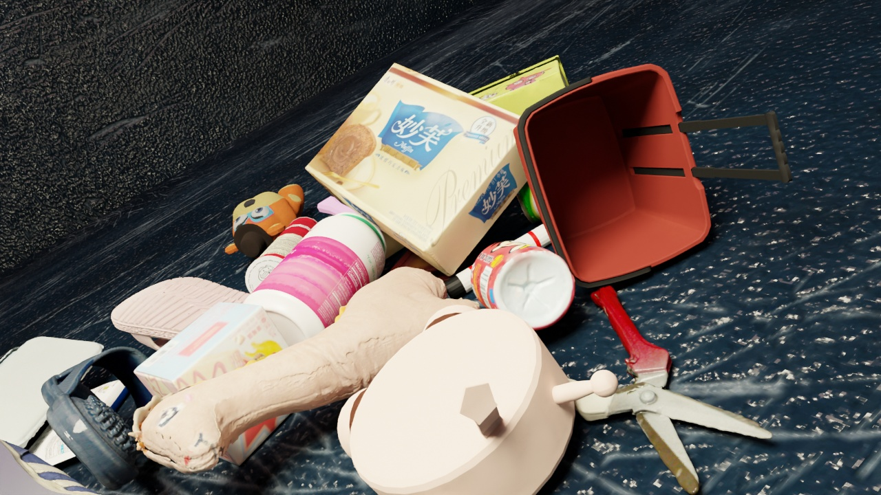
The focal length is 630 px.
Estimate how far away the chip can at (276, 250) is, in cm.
77.0
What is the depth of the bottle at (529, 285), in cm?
49.7
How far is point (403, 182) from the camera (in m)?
0.602
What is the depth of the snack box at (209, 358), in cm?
53.1
